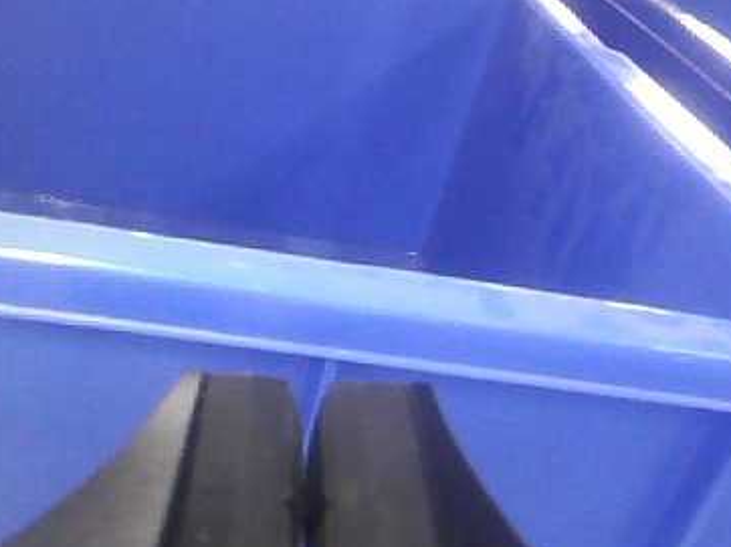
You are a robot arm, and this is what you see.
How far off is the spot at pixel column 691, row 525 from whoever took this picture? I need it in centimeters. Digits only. 25.6
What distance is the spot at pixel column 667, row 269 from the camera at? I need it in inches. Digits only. 12.6
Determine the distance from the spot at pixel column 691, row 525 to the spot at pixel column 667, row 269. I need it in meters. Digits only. 0.090
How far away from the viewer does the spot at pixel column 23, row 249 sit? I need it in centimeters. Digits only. 19.1
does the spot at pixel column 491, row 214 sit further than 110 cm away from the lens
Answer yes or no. no
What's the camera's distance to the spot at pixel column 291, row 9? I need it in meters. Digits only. 0.516
